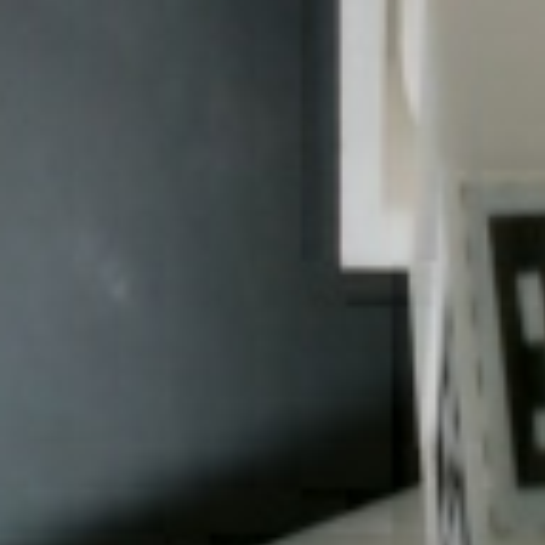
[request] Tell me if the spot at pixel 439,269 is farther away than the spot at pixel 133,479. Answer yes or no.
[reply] no
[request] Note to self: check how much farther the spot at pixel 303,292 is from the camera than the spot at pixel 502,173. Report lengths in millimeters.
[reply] 92
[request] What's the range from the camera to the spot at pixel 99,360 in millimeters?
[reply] 201
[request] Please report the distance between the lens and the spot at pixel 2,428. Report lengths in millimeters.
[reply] 211
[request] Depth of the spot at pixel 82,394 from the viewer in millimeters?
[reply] 205
